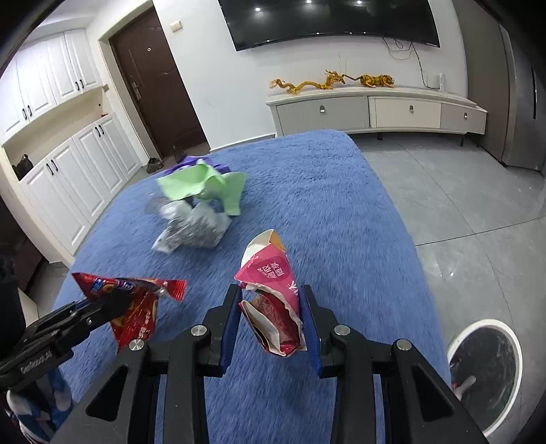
Question: Does pixel x=360, y=120 appear closer to the camera than the red wrapper at x=136, y=300 in this picture? (Y/N)
It may not be in the frame, in which case answer "none".
Answer: N

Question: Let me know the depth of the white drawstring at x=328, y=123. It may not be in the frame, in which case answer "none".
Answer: none

Question: Point to the low TV cabinet. It may not be in the frame, in which case answer "none".
Answer: x=375, y=112

